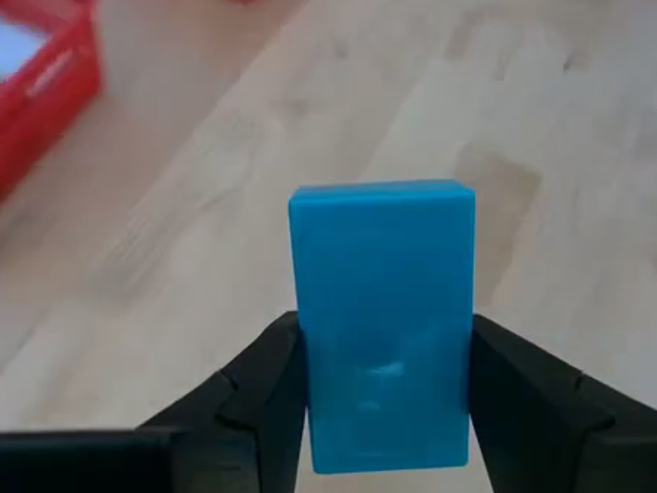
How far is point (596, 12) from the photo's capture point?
0.320 metres

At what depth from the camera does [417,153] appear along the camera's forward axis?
269mm

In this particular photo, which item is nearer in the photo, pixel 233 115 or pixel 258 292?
pixel 258 292

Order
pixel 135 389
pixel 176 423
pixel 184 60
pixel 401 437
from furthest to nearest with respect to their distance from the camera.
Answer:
pixel 184 60, pixel 135 389, pixel 401 437, pixel 176 423

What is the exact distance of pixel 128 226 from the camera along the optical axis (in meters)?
0.239

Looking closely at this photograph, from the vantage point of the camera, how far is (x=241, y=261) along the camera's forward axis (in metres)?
0.236

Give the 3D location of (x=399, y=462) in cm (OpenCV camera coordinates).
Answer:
(1.5, 4.4, 9.7)

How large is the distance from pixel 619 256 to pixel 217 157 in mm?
225

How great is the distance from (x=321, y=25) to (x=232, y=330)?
19.7 cm

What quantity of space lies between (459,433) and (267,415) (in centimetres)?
4.8

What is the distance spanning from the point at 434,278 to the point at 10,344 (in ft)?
0.682

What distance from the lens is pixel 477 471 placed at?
0.208m

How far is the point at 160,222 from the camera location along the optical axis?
0.790 ft

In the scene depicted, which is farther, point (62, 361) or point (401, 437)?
point (62, 361)

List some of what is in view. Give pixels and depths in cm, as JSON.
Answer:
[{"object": "blue block", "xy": [382, 316], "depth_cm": 9.0}]

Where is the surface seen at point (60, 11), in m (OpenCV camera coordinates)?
(-0.136, -0.119, 0.242)

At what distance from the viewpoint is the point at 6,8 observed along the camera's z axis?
254 millimetres

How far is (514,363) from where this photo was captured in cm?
7.8
